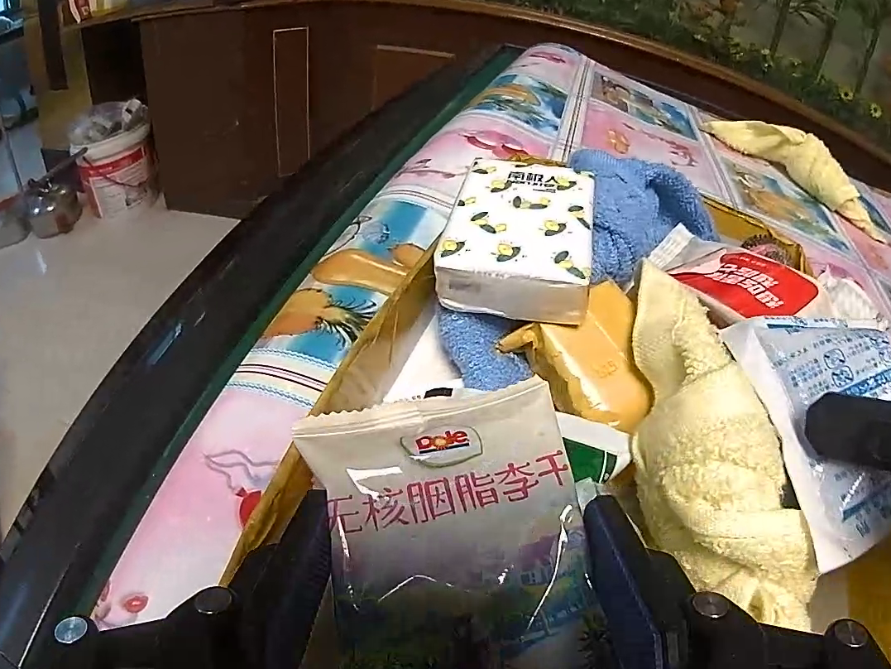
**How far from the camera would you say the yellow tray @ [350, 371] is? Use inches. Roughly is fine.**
Roughly 6 inches from the viewpoint.

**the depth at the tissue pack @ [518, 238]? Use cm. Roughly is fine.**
The depth is 18 centimetres.

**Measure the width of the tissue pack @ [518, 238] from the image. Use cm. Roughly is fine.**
Roughly 5 centimetres.

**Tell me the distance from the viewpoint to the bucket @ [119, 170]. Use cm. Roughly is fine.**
Close to 133 centimetres.

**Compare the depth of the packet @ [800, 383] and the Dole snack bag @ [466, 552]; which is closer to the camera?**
the Dole snack bag

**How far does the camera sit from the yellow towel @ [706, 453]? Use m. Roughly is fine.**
Looks like 0.12 metres.

